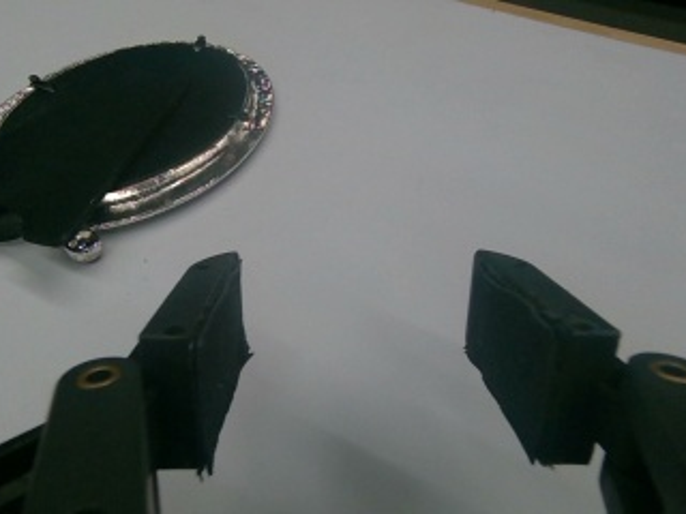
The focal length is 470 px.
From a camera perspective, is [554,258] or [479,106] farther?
[479,106]

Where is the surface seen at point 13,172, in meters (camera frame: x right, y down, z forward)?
(-0.130, -0.033, 0.174)

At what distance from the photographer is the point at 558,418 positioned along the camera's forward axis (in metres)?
0.072

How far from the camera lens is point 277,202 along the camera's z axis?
19.8 centimetres

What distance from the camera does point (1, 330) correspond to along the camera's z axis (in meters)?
0.139

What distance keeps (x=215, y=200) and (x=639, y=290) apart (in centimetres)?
17.5

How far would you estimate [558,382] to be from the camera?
0.232 ft

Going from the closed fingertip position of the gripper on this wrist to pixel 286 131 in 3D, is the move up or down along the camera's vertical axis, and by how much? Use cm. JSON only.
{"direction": "up", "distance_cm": 7.3}

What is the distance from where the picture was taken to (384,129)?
9.80 inches

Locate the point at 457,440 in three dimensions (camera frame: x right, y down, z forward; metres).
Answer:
(0.033, 0.053, 0.135)

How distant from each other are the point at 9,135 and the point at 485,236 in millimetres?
208

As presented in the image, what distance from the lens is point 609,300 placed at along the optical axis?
18.3cm

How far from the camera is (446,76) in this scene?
1.003 ft

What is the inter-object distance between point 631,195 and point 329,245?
158 mm

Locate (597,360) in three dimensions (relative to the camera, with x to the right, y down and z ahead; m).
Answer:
(0.037, 0.015, 0.070)

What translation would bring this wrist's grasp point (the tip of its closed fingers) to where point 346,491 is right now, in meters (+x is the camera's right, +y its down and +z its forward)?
(-0.001, 0.053, 0.008)

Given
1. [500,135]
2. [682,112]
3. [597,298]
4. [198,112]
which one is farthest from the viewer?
[682,112]

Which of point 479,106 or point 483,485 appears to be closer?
point 483,485

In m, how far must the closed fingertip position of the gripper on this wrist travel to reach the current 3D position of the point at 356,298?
0.054

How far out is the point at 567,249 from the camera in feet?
0.659

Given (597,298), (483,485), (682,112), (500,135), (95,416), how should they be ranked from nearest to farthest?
(95,416) → (483,485) → (597,298) → (500,135) → (682,112)

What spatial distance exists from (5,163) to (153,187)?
0.197 ft

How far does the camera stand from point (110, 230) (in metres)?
0.175

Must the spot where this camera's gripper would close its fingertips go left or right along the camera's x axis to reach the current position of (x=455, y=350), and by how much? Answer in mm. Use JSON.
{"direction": "right", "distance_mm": 35}

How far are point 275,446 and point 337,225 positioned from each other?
9.3cm

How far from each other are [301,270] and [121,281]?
0.064 m

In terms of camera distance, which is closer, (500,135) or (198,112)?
(198,112)
